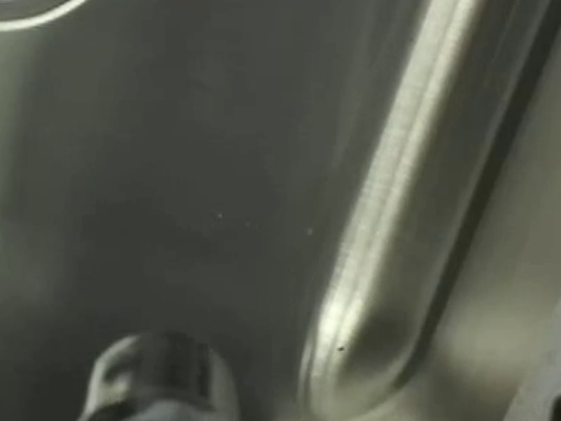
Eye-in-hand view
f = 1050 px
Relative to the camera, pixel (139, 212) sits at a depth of 44.0 centimetres.
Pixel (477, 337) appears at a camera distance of 40.2 centimetres.
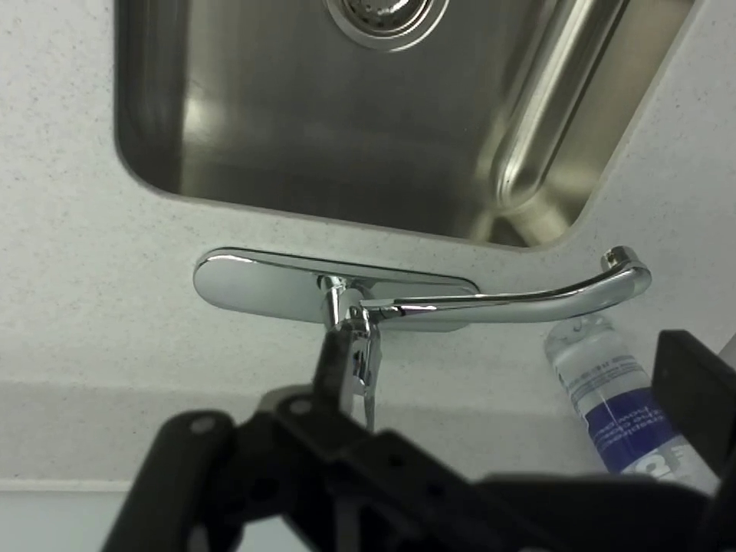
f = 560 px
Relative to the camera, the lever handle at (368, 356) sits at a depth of 42.3 centimetres.
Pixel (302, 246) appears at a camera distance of 46.9 centimetres.
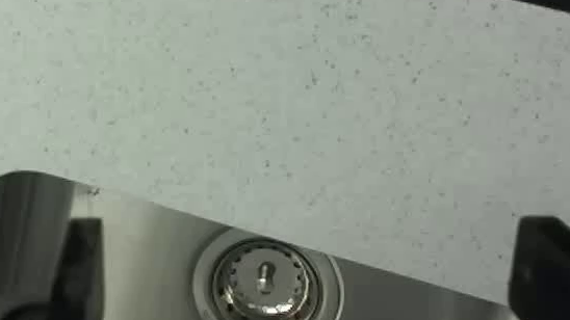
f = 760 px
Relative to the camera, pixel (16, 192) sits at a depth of 53.6 centimetres.
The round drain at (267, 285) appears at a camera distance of 62.8 centimetres.
